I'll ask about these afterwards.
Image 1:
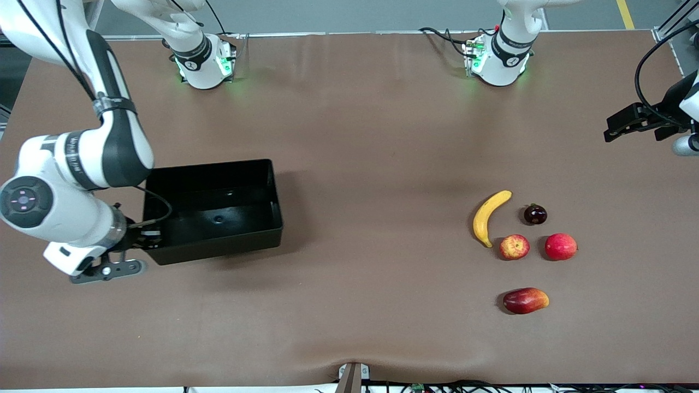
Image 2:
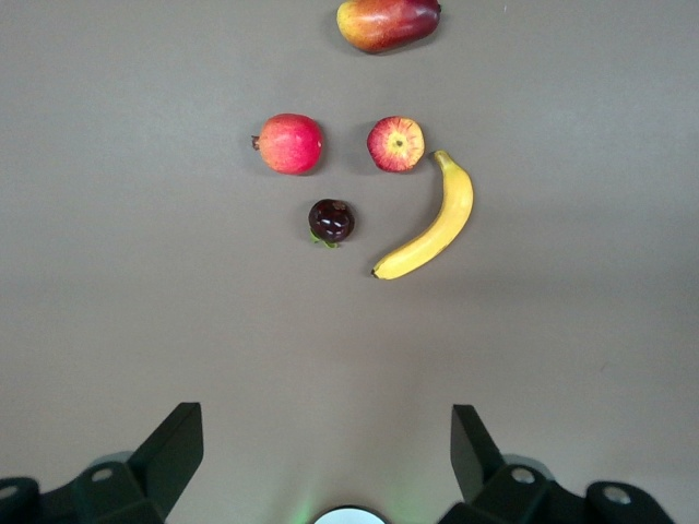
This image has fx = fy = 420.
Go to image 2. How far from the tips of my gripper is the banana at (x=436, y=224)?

Roughly 436 mm.

